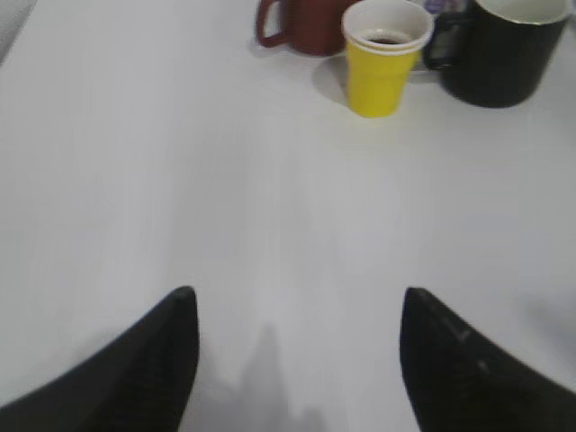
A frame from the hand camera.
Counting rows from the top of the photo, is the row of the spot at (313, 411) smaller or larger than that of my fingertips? The row number is larger for the spot at (313, 411).
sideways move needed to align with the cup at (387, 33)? Best guess: 0.082 m to the right.
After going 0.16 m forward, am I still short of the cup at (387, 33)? yes
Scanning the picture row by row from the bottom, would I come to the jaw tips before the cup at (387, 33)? Yes.
